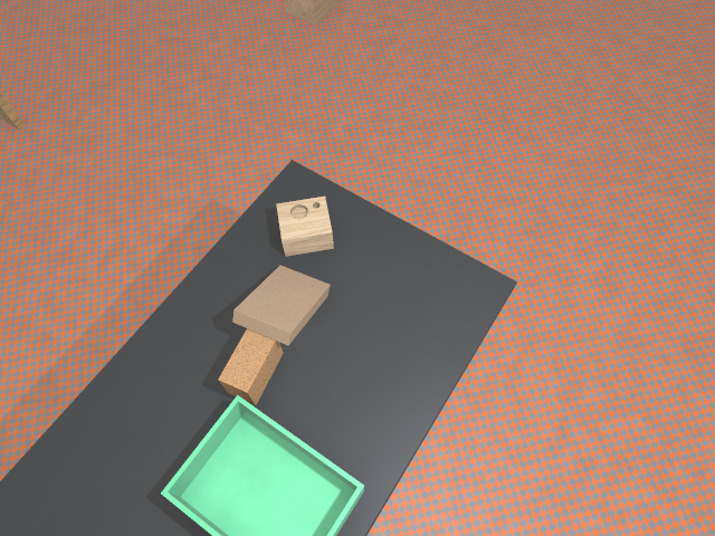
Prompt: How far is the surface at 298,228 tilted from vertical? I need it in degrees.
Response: 90 degrees

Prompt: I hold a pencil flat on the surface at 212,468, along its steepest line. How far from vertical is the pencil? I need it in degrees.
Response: 89 degrees

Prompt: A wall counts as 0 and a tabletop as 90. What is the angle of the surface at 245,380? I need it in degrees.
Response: 89 degrees

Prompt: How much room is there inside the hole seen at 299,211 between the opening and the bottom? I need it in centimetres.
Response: 1.0 cm

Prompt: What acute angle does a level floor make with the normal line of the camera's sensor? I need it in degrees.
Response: 62 degrees

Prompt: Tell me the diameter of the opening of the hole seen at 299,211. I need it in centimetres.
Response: 3.3 cm

